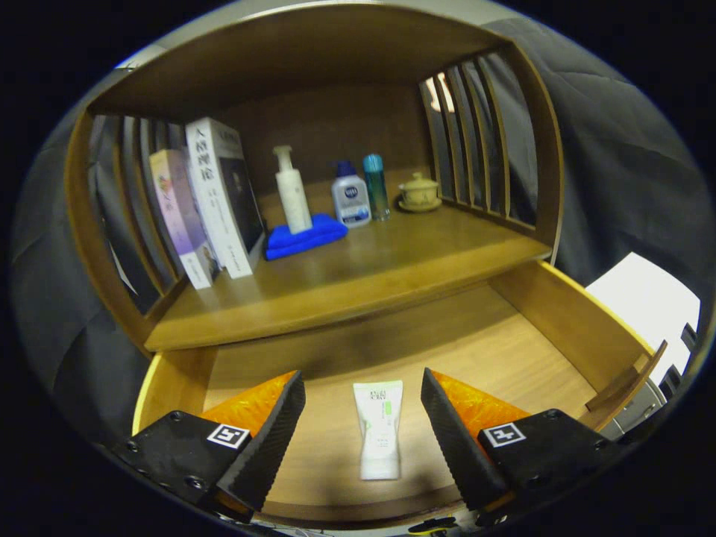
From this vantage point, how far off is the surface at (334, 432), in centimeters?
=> about 19.9 cm
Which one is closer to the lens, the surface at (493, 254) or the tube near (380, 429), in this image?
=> the tube near (380, 429)
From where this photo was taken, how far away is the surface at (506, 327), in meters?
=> about 0.281 m
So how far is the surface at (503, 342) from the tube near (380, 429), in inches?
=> about 7.6 in
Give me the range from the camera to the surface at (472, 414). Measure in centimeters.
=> about 8.2 cm
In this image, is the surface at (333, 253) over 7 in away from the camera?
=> yes
